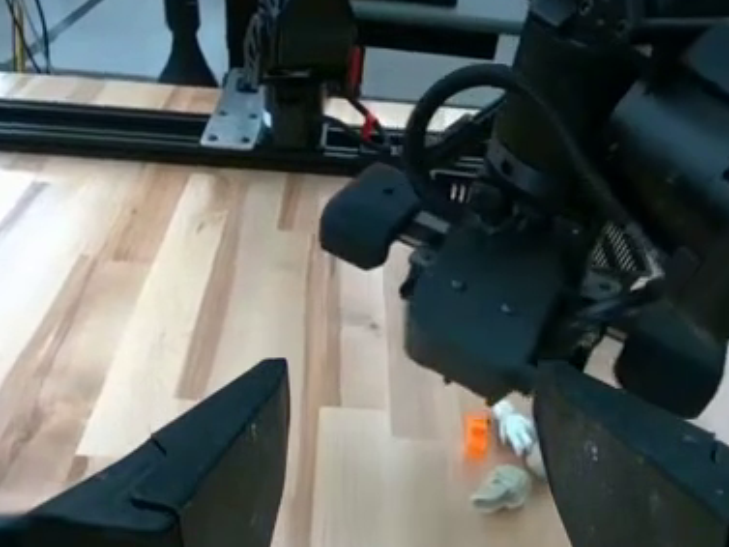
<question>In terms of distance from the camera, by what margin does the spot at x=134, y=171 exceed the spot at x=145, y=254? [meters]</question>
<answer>~0.091 m.</answer>
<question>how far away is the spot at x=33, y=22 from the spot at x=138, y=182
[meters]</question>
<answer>~0.637 m.</answer>
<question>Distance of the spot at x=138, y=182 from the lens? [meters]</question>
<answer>~0.553 m.</answer>
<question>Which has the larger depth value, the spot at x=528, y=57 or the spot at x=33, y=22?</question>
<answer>The spot at x=33, y=22.</answer>
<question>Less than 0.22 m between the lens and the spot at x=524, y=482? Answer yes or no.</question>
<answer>No.</answer>
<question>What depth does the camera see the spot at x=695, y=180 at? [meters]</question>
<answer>~0.167 m.</answer>
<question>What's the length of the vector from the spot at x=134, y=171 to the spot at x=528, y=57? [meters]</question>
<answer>~0.441 m.</answer>
